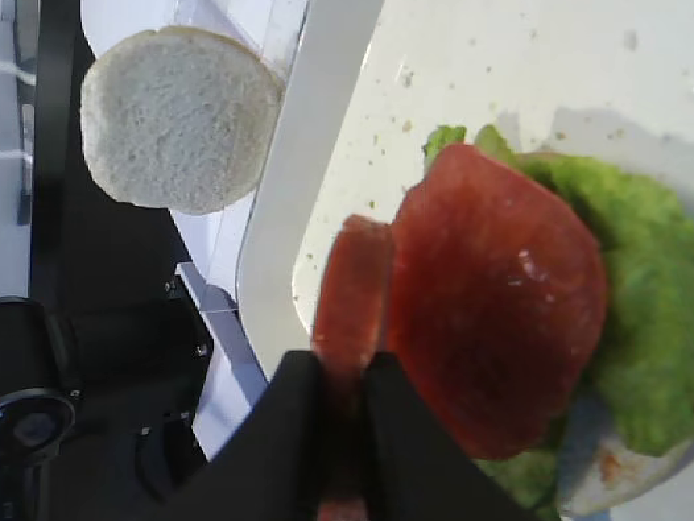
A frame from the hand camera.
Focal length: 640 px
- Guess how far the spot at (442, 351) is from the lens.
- 15.3 centimeters.
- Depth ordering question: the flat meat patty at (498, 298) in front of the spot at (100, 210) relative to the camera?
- Yes.
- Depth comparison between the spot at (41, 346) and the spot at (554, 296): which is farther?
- The spot at (41, 346).
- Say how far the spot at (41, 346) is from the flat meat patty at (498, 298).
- 38.3 centimeters.
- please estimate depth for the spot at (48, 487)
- 51.5 centimeters.
